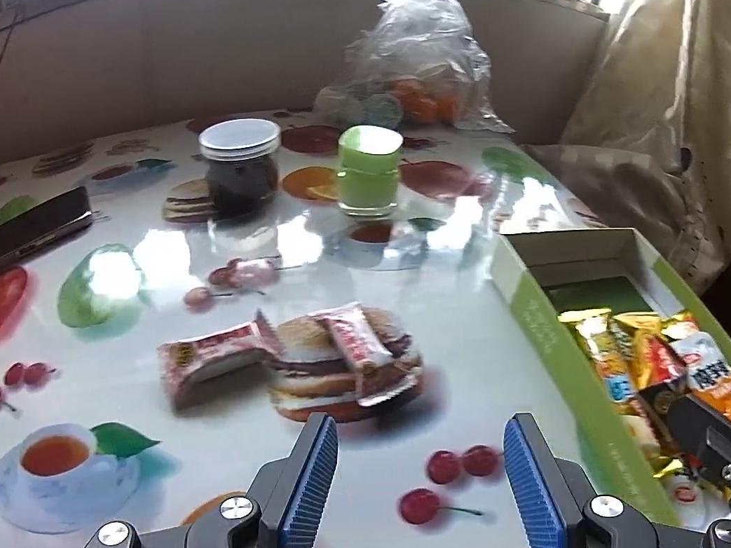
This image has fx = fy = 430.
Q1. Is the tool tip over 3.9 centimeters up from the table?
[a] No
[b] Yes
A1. b

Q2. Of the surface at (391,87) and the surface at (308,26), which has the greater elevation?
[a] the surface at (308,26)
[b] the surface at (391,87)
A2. a

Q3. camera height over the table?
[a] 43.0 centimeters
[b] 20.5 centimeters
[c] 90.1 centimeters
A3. b

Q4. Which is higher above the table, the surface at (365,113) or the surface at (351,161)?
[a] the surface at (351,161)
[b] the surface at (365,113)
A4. a

